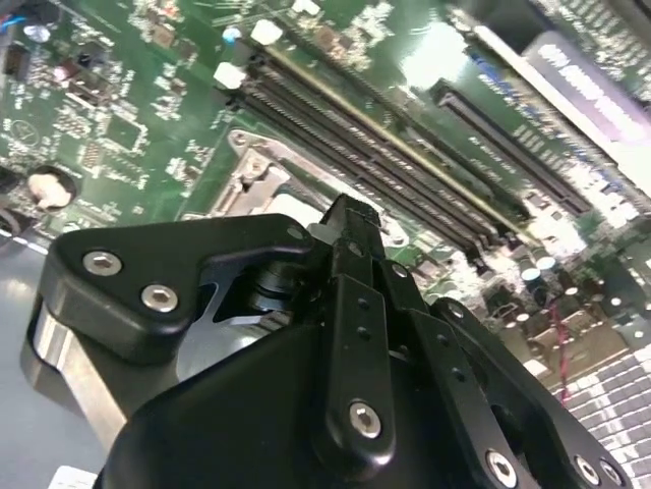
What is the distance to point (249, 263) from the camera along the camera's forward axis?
0.331 feet

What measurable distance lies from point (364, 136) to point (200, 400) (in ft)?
0.458

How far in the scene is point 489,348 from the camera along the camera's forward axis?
4.32 inches

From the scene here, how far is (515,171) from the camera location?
18.5 centimetres

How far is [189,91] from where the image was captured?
17.3 centimetres

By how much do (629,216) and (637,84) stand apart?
0.068 metres

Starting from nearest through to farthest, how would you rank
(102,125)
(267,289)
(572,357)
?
1. (267,289)
2. (102,125)
3. (572,357)

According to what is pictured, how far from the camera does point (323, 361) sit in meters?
0.077

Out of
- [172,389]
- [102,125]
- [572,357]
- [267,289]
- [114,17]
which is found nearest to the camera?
[172,389]

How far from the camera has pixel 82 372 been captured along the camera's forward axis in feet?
0.229

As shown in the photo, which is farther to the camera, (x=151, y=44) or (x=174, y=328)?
(x=151, y=44)

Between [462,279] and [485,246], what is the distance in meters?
0.033

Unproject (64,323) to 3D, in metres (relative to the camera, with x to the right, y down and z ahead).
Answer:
(-0.046, 0.015, 0.071)

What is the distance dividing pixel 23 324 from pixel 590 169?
28.0cm

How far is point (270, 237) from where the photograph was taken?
0.107 meters

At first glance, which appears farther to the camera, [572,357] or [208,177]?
[572,357]

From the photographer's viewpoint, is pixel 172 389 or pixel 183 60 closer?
pixel 172 389

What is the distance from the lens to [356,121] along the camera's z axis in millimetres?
173

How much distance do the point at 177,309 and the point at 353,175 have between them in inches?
5.15

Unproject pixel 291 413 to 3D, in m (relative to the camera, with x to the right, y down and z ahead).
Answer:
(-0.006, 0.029, 0.068)

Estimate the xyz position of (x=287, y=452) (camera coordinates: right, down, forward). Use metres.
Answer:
(-0.006, 0.032, 0.061)

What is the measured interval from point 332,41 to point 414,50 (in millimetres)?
32

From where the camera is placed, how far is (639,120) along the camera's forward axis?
0.099m
